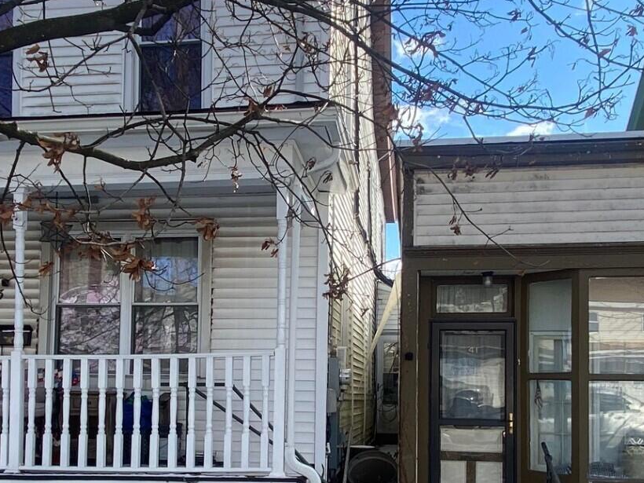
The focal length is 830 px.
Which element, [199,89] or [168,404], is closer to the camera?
[168,404]

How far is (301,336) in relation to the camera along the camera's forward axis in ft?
26.0

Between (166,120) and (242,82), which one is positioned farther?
(242,82)

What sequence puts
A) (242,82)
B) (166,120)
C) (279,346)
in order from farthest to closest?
(242,82)
(279,346)
(166,120)

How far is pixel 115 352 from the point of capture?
27.5 feet

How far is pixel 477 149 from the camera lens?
7842mm

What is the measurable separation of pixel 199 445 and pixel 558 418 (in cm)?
343

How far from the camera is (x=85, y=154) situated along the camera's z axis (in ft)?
12.5

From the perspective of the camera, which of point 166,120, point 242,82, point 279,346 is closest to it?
point 166,120

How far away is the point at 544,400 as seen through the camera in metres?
7.80

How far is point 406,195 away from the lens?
7950mm

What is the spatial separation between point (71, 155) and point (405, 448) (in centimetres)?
397

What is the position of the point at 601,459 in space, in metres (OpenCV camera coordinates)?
(2.53, 1.99, 7.47)

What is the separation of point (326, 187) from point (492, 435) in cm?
284

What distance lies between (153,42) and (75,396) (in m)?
3.36

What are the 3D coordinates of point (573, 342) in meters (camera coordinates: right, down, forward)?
(2.29, 0.94, 7.63)

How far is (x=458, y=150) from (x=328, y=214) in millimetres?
1388

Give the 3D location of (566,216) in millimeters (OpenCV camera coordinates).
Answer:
(2220, -198, 7776)

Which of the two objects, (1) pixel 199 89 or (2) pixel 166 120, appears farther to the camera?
(1) pixel 199 89

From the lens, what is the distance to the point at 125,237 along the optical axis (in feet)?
27.5

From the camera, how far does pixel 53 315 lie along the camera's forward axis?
27.4 feet

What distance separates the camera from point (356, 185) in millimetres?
10603

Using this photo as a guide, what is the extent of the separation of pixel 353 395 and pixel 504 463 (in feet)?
10.6
